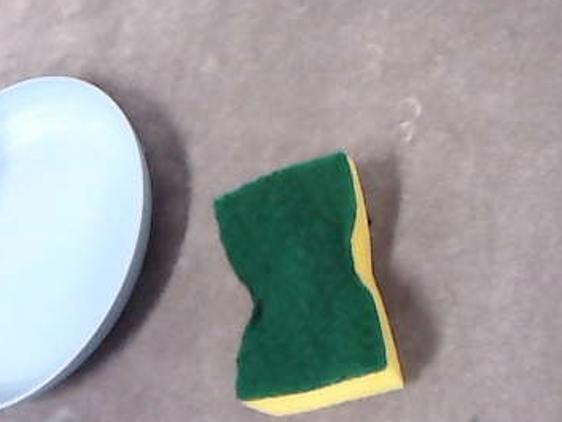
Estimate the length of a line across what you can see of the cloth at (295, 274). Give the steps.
Actual span ≈ 10.4 cm
Endpoints: (273, 172), (324, 406)
Span in pixels = √((324 - 273)² + (406 - 172)²) = 239 px
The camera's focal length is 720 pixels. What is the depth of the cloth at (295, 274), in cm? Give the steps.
Depth = focal length · actual span / span in pixels = 720 · 10.4 / 239 = 31.3 cm
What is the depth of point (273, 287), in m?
0.310
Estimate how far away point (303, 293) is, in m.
0.296
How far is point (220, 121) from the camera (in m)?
0.387
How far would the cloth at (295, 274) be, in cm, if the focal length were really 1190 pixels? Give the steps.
Depth = focal length · actual span / span in pixels = 1190 · 10.4 / 239 = 51.8 cm
